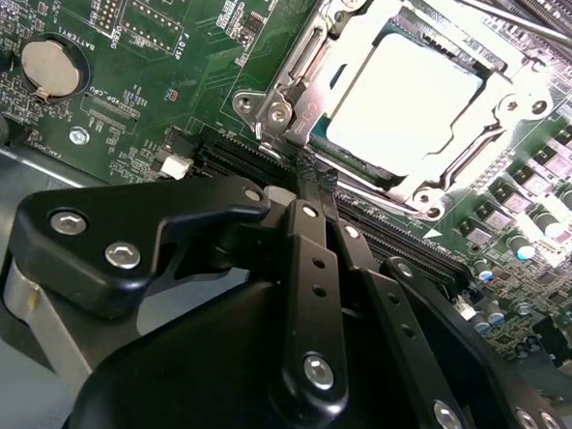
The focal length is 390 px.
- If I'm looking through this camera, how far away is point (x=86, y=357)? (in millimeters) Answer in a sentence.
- In camera coordinates, point (x=86, y=357) has a depth of 62 millimeters.
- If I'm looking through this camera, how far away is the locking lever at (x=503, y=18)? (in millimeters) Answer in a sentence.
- In camera coordinates, the locking lever at (x=503, y=18) has a depth of 124 millimeters.
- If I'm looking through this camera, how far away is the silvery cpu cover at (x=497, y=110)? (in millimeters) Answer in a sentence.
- In camera coordinates, the silvery cpu cover at (x=497, y=110) has a depth of 138 millimeters.
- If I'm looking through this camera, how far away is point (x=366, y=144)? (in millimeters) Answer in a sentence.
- In camera coordinates, point (x=366, y=144) has a depth of 144 millimeters.
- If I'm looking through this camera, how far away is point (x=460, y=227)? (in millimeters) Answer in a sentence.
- In camera coordinates, point (x=460, y=227) has a depth of 174 millimeters.
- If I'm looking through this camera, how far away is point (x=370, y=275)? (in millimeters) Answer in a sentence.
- In camera coordinates, point (x=370, y=275) has a depth of 99 millimeters.
